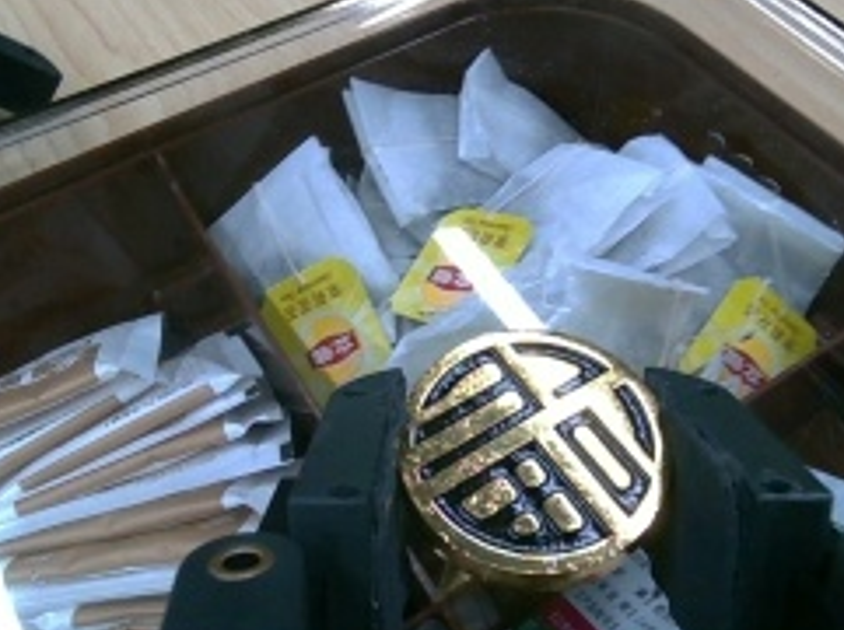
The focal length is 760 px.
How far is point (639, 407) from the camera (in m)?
0.09
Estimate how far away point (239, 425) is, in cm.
16.2
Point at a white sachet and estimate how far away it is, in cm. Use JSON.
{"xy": [786, 250], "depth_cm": 17.8}
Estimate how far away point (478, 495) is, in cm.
9.0
